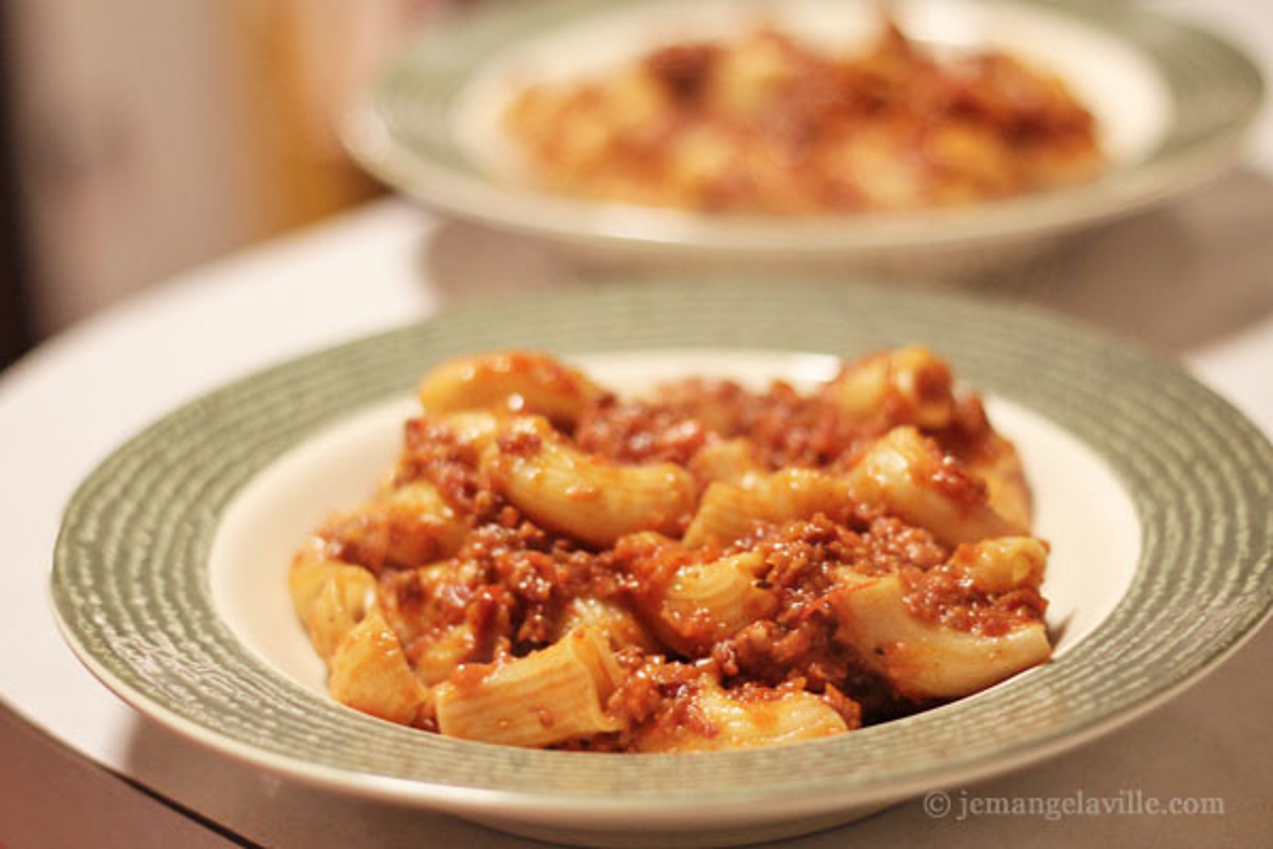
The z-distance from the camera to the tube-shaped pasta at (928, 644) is 0.491 m.
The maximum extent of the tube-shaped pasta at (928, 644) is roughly 0.042 m.
